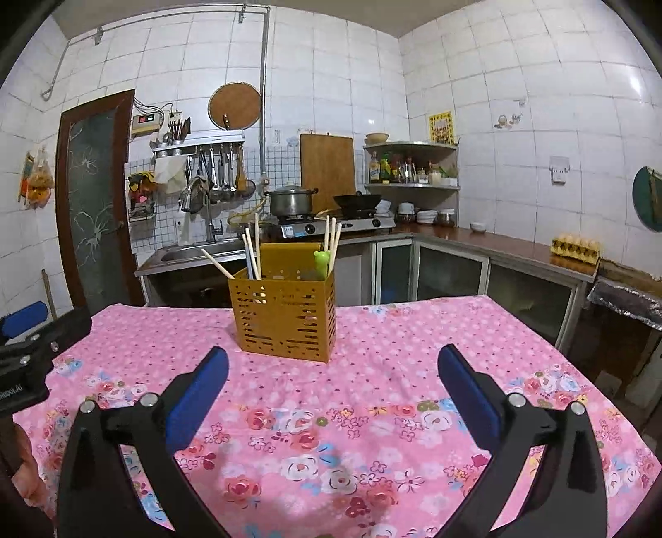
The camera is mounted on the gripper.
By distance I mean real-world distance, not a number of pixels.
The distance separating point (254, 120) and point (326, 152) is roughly 56.6 cm.
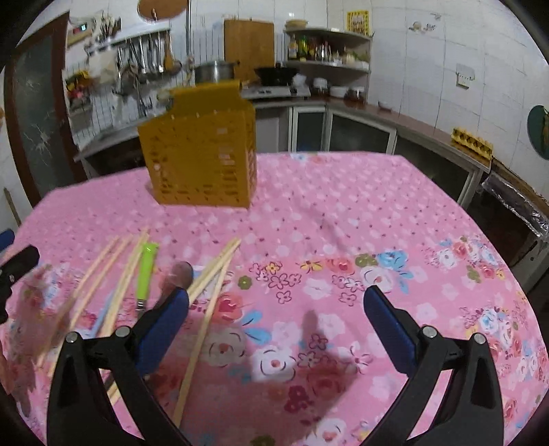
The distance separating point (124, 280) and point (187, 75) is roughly 151.0 cm.
